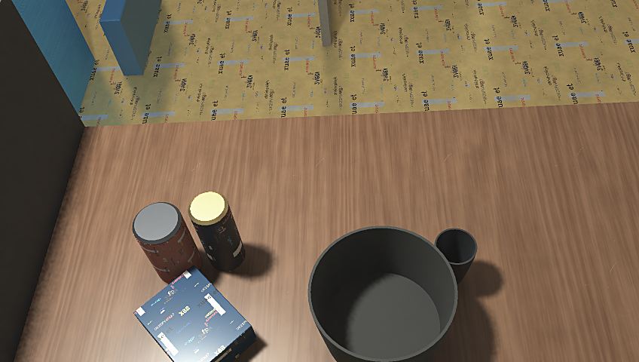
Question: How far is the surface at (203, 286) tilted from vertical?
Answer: 90°

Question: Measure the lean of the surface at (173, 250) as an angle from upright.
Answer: 0°

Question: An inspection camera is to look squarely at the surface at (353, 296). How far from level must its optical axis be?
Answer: 90°

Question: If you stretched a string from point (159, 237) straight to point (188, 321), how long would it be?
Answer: 11.7 cm

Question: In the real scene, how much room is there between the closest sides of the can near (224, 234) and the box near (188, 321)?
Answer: 2.5 cm

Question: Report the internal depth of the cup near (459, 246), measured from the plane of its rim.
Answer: 7.5 cm

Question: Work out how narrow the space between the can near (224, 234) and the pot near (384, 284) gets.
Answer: 13.0 cm

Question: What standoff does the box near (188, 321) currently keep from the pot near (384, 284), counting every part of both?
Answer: 8.4 cm

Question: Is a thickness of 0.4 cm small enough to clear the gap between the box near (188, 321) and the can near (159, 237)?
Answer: Yes

